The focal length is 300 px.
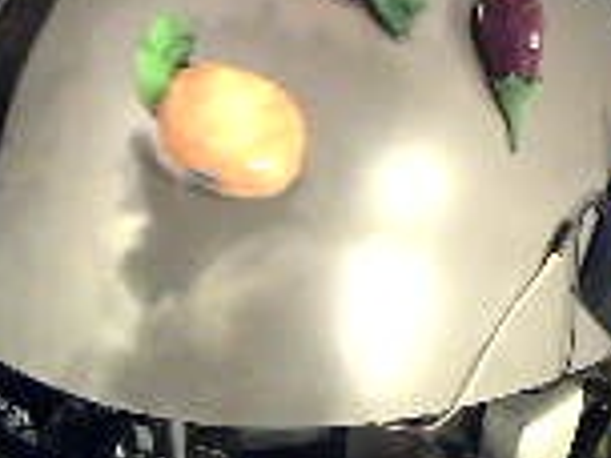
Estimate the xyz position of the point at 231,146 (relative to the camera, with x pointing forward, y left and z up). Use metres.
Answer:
(0.177, 0.045, 0.047)

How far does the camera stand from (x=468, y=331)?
1.061ft

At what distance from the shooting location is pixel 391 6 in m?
0.232

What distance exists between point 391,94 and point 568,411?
162.8 cm

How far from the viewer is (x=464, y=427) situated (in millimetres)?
1170

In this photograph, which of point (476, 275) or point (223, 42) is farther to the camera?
point (476, 275)

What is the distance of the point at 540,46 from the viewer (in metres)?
0.224

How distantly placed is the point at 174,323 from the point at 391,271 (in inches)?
8.06

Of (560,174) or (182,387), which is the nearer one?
(182,387)

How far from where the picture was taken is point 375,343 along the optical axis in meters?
0.297

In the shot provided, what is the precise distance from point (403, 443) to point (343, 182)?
1.323 meters

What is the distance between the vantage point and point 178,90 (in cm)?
17.4

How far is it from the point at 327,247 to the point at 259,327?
9.4cm

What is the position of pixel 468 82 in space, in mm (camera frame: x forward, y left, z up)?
(292, -186, 173)

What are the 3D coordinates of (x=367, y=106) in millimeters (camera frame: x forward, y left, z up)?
(271, -57, 118)

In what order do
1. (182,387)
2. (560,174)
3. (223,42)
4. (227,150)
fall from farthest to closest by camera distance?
1. (560,174)
2. (182,387)
3. (223,42)
4. (227,150)

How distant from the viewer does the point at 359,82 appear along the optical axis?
26.7cm

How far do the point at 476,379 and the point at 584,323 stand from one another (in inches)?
11.53

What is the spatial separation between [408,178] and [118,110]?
0.273 m

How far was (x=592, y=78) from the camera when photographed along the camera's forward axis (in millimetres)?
351

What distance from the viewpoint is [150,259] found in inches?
9.77

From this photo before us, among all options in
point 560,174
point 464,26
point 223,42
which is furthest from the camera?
point 560,174

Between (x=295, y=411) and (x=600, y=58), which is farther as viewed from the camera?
(x=600, y=58)
